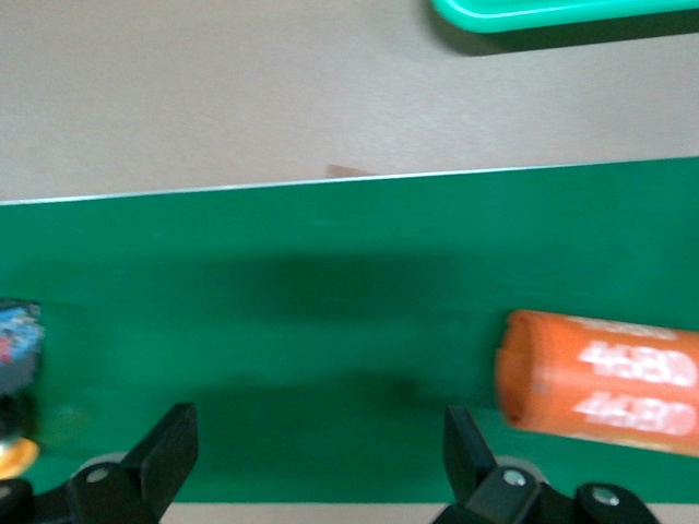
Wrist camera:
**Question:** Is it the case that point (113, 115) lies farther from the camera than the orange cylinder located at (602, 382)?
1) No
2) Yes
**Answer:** 2)

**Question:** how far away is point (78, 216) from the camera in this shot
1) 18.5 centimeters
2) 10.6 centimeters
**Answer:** 1)

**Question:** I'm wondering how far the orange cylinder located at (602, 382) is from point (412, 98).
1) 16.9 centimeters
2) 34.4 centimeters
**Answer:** 1)

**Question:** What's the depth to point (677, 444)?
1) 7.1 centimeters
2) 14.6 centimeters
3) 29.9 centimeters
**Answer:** 2)

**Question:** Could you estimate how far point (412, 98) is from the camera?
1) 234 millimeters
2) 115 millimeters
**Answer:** 1)

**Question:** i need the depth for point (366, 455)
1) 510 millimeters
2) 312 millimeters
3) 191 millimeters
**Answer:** 3)

